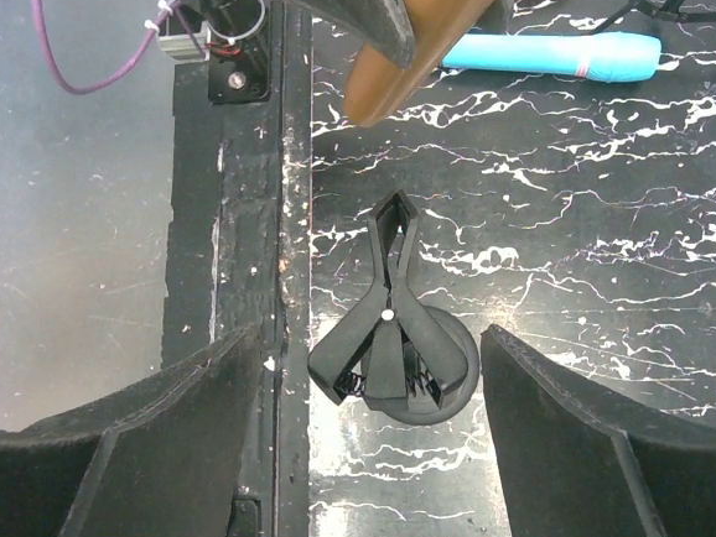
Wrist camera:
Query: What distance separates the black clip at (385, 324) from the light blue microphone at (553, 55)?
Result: 41.7 centimetres
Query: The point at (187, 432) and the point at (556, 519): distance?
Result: 7.1 centimetres
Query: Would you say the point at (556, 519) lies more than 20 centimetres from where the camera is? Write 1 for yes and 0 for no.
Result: 0
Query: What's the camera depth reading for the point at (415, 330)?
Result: 15.7 centimetres
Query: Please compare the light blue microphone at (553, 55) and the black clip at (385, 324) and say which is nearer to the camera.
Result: the black clip
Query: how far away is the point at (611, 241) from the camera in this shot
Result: 44.8 centimetres
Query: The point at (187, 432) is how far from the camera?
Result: 9.3 centimetres
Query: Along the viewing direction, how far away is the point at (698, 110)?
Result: 45.9 centimetres
